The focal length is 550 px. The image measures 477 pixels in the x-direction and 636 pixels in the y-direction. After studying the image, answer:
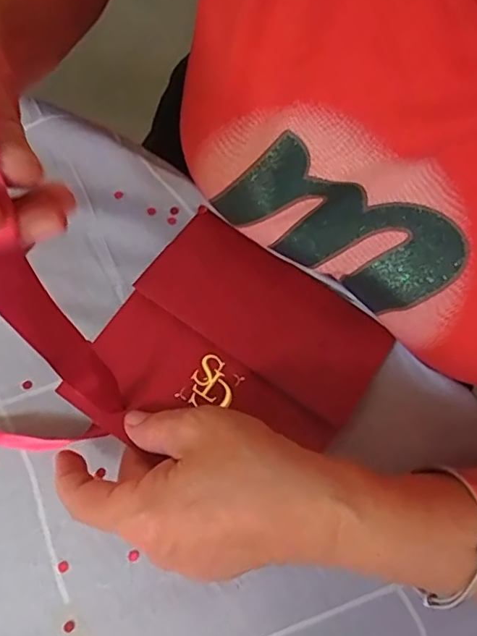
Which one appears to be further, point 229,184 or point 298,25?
point 229,184

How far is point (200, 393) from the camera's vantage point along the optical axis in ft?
0.961

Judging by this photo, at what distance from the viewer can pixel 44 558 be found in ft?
0.945

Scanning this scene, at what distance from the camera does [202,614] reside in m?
0.281

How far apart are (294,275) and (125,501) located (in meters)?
0.150

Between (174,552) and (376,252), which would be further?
(376,252)

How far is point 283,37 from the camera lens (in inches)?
9.00

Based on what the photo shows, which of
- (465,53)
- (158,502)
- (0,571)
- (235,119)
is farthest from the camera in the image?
(0,571)

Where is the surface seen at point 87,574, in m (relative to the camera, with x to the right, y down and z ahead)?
(-0.080, 0.135, 0.286)

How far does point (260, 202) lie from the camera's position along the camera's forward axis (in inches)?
10.88

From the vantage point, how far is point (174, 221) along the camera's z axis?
336 millimetres

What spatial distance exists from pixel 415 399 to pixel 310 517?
0.127m

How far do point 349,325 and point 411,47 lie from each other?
5.67 inches

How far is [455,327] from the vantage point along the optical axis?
263 mm

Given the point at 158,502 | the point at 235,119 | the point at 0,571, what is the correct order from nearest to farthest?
the point at 158,502
the point at 235,119
the point at 0,571

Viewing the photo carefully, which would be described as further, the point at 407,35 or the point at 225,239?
the point at 225,239

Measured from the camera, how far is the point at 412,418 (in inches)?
12.35

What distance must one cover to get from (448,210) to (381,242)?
36mm

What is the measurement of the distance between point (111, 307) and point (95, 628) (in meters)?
0.172

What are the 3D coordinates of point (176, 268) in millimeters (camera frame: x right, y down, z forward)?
(-35, -28, 309)

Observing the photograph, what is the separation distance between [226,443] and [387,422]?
12.7 centimetres

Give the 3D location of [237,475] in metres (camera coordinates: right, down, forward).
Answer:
(-0.001, 0.063, 0.219)

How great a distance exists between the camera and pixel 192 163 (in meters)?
0.302
